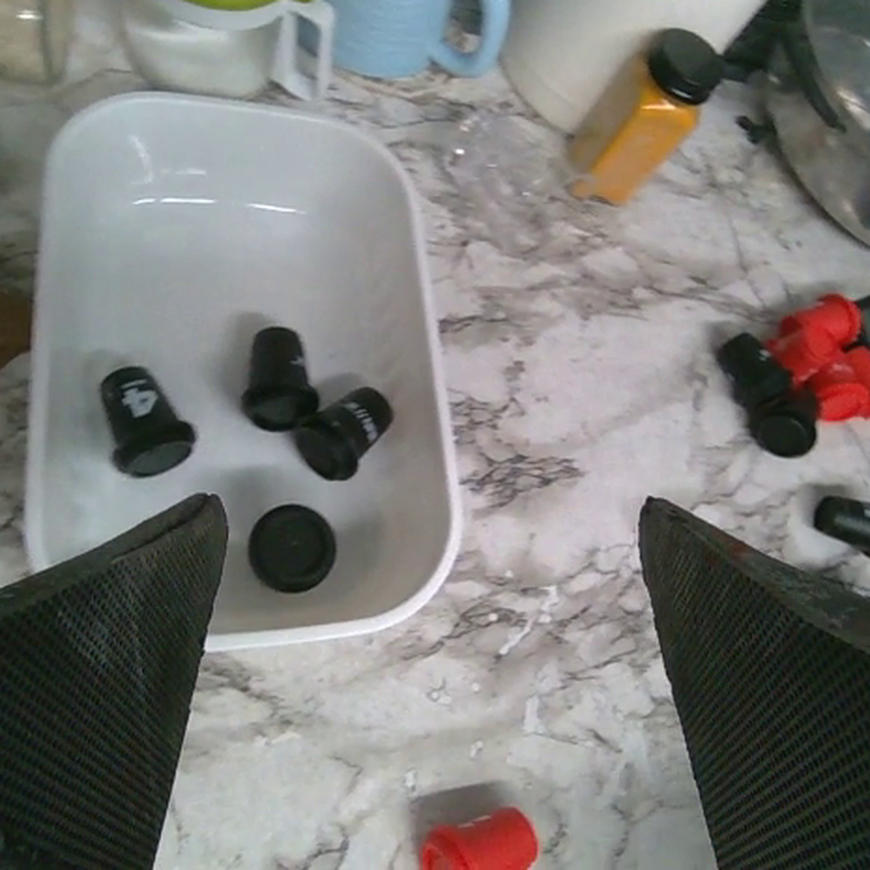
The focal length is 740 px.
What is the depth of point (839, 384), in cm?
46.2
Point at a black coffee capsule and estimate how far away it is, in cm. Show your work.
Location: (335, 438)
Endpoints: (311, 466), (382, 394)
Size in pixels = sqrt((382 - 311)**2 + (466 - 394)**2) = 101 px
Physical size ~ 4.8 cm
Distance from the camera = focal length * physical size / size in pixels = 740 * 4.8 / 101 = 35.2 cm
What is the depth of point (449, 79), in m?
0.48
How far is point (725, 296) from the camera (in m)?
0.50
